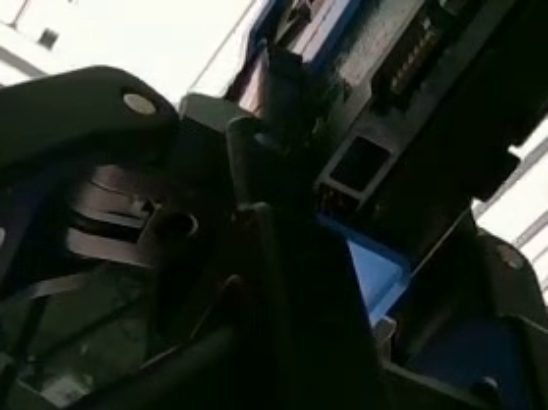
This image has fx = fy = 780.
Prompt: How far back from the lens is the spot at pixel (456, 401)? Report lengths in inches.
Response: The spot at pixel (456, 401) sits about 3.7 in away.

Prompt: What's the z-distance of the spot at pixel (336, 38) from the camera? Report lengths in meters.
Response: Maybe 0.140 m.

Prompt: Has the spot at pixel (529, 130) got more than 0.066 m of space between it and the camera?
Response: yes

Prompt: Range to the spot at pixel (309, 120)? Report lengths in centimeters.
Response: It's roughly 13.4 cm from the lens.

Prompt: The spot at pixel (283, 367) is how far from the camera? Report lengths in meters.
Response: About 0.078 m.

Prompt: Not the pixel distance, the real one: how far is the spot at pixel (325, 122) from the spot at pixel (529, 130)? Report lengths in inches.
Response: Best guess: 1.3 in.

